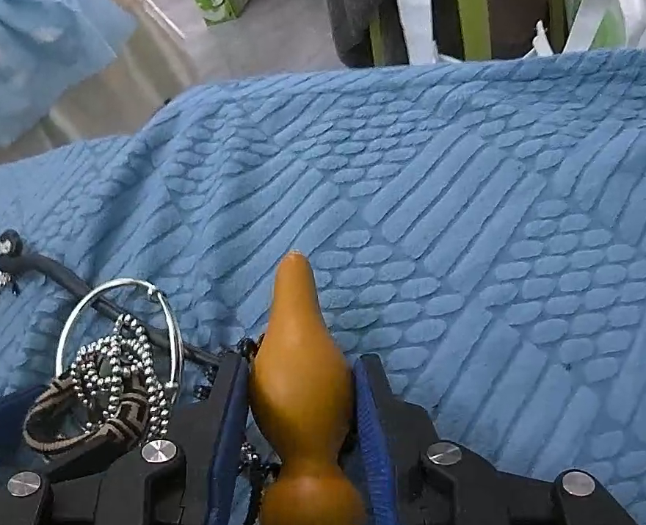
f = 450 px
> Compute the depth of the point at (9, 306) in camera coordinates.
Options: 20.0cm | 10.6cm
20.0cm
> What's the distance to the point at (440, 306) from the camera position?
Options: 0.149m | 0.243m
0.149m
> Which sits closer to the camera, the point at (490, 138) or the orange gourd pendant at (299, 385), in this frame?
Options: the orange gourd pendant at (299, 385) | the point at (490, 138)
the orange gourd pendant at (299, 385)
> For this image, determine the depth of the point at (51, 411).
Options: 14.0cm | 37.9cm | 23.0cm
14.0cm
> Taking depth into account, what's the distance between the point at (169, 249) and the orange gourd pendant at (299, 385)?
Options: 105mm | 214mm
105mm
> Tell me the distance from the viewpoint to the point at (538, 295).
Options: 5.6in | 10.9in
5.6in
